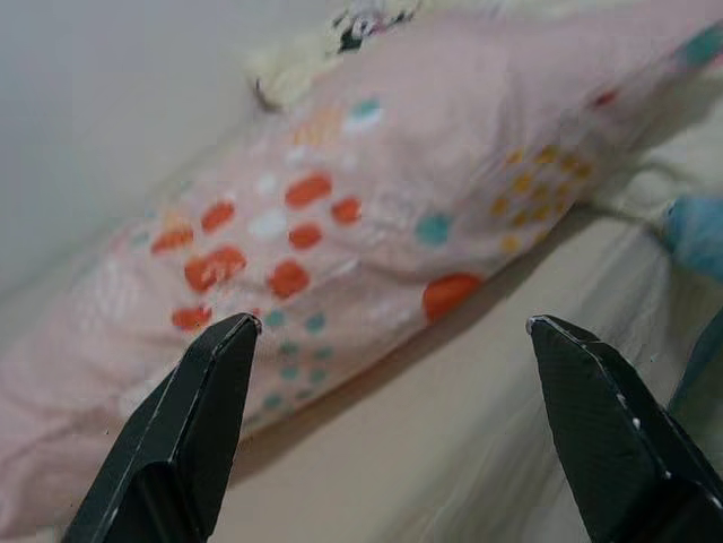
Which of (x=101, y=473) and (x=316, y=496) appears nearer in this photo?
(x=101, y=473)

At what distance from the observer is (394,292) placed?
1.171ft

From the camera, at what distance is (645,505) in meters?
0.068

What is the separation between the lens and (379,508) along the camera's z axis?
0.339 m

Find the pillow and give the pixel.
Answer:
[338, 249]

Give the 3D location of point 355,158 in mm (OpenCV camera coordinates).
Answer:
(-7, -86, 360)

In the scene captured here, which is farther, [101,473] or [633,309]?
[633,309]

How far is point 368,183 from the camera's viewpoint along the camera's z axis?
1.160 feet

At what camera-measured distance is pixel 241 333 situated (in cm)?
9.8

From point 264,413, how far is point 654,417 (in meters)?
0.321

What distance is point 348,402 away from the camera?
0.401 metres

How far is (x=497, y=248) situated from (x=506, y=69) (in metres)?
0.142

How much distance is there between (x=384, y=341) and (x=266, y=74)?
0.810 metres

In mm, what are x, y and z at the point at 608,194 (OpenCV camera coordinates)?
(220, -68, 414)

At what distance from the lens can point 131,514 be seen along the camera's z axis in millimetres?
60

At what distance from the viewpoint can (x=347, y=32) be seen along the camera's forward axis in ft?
3.301

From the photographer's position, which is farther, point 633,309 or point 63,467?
point 633,309

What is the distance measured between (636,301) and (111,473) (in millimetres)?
439
